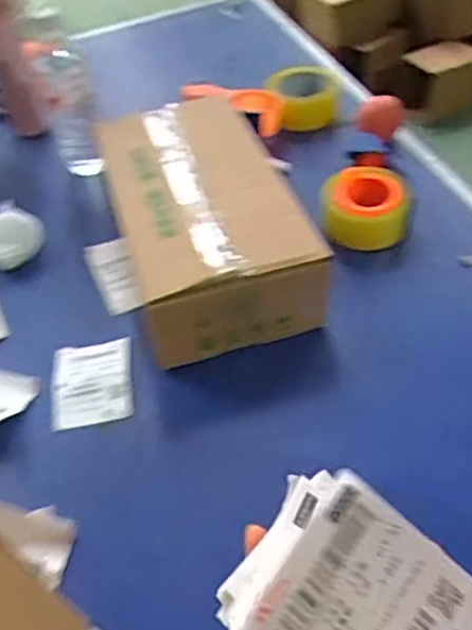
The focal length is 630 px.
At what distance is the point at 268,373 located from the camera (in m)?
0.652

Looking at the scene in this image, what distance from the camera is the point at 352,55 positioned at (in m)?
2.728

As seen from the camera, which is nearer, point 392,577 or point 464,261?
point 392,577

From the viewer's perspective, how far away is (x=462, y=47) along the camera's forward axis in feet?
7.954

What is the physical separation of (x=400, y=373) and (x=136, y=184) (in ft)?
1.213

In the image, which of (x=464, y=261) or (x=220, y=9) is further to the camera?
(x=220, y=9)

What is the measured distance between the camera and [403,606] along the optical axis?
0.255 metres

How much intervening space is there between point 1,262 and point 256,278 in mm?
354

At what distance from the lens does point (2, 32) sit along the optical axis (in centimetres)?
93.3

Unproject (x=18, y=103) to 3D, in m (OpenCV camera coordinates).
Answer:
(-0.359, -0.348, 1.027)

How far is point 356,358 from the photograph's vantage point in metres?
0.665

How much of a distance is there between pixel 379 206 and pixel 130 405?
1.251 ft

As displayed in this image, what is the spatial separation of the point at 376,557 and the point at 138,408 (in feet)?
1.351

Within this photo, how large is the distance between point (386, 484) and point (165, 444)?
8.28 inches

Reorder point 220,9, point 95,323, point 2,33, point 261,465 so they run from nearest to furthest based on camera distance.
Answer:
1. point 261,465
2. point 95,323
3. point 2,33
4. point 220,9

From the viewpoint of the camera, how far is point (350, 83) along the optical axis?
107.6 centimetres

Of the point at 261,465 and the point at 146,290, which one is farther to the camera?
the point at 146,290

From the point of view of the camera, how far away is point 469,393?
2.060ft

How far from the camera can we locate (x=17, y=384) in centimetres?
66.9

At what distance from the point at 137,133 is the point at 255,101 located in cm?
21.7

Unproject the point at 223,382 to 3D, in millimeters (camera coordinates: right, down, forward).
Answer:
(-13, 69, 638)

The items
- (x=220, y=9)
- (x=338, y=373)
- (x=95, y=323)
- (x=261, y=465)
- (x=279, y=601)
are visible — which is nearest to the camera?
(x=279, y=601)

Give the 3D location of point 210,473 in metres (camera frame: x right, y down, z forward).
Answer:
(-0.024, 0.150, 0.593)
